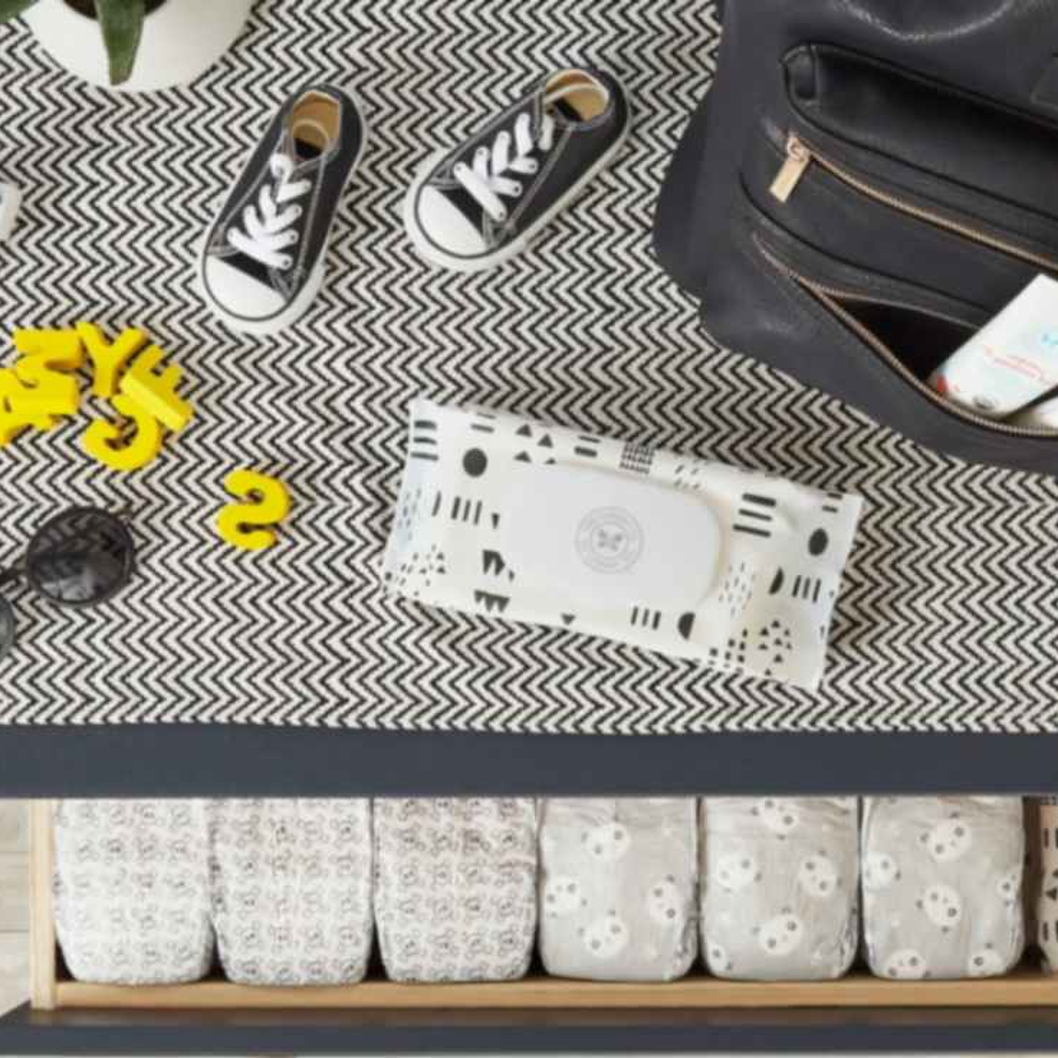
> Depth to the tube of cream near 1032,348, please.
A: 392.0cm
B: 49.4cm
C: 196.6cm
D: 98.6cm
D
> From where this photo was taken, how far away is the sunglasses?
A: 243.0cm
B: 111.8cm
B
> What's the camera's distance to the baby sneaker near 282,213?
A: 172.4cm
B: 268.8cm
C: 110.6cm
C
